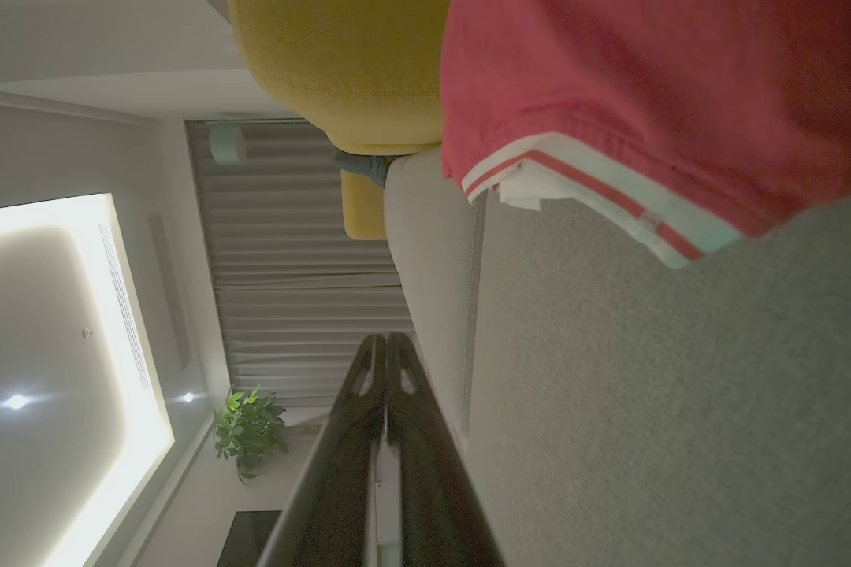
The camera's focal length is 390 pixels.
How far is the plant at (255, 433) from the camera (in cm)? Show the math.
Actual span ≈ 58.1 cm
Opposite edges: (217, 436), (282, 432)
Span in pixels = √((282 − 217)² + (436 − 432)²) = 65 px
Distance from the camera = focal length × actual span / span in pixels = 390 × 58.1 / 65 = 348.6 cm
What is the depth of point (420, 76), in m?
0.470
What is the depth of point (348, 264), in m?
3.844
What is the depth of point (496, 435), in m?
0.350
